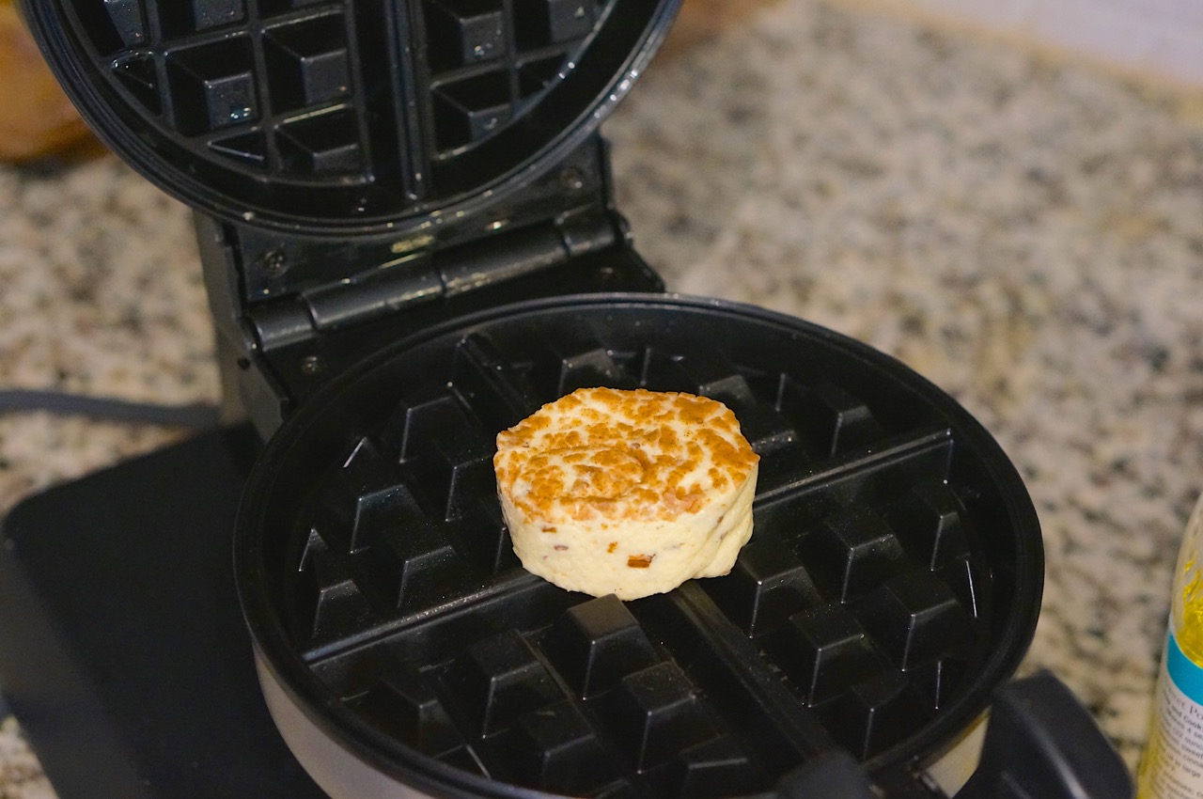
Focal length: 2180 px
### What is the length of the waffle maker hinge at its widest or tallest, whichever is longer, in inches?
Around 4.5 inches.

### What's the distance to the waffle maker hinge from the camera position, in inches?
Around 23.5 inches.

